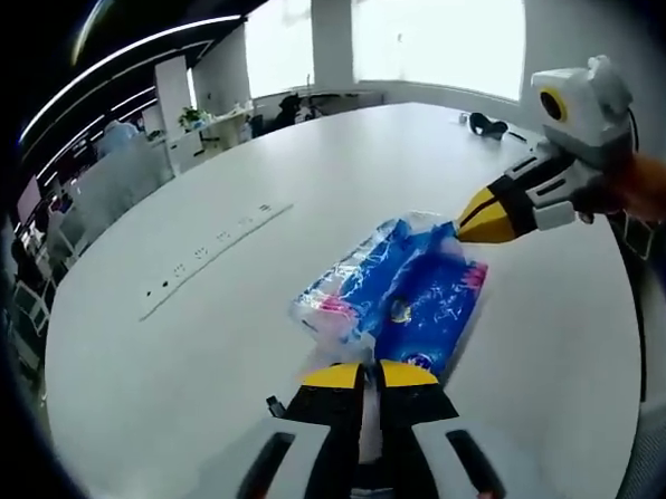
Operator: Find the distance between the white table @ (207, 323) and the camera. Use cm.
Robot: Roughly 21.7 centimeters.
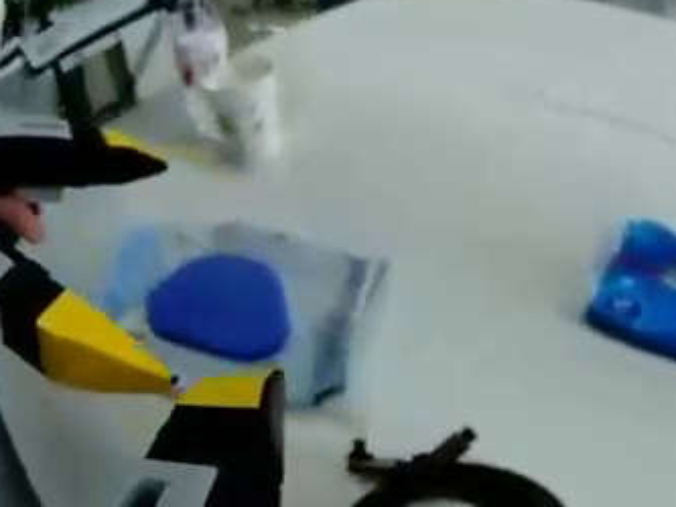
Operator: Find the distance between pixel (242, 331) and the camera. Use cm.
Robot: Roughly 25.7 centimeters.
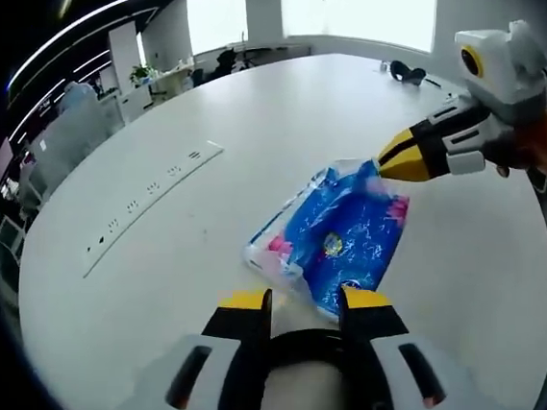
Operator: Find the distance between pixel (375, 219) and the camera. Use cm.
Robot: Roughly 16.0 centimeters.
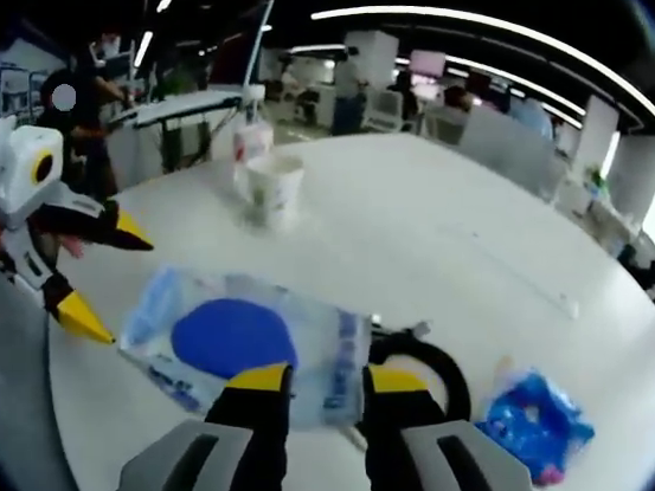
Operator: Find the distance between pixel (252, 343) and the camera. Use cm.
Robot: Roughly 18.3 centimeters.
